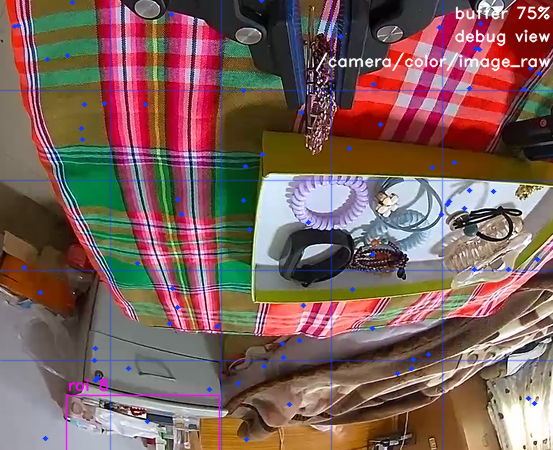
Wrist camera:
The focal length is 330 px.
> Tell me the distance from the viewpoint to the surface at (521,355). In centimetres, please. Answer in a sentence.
From the viewpoint of this photo, the surface at (521,355) is 177.0 centimetres away.
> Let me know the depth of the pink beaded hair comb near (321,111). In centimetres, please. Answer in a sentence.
Along the camera's viewing axis, the pink beaded hair comb near (321,111) is 11.9 centimetres out.
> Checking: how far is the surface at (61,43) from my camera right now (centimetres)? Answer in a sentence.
The depth of the surface at (61,43) is 12.4 centimetres.
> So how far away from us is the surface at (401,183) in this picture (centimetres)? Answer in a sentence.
The distance between the lens and the surface at (401,183) is 21.1 centimetres.
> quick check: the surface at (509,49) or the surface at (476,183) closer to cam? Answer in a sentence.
Of the surface at (509,49) and the surface at (476,183), the camera is closer to the surface at (509,49).
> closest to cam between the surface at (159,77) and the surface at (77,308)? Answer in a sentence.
Weighing the surface at (159,77) against the surface at (77,308) for camera distance, the nearer is the surface at (159,77).
